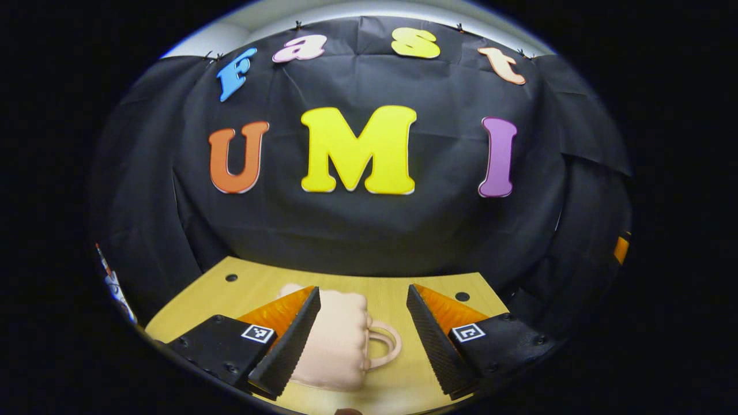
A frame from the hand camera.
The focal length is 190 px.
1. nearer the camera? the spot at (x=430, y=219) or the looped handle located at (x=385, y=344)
the looped handle located at (x=385, y=344)
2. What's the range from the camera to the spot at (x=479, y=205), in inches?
19.0 in
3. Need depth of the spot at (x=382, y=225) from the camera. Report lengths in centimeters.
51.1 cm
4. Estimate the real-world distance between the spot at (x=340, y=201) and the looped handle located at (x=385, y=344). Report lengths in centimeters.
42.7 cm
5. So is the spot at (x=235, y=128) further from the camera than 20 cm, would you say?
yes
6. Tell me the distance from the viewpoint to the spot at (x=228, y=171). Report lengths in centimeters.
50.5 cm
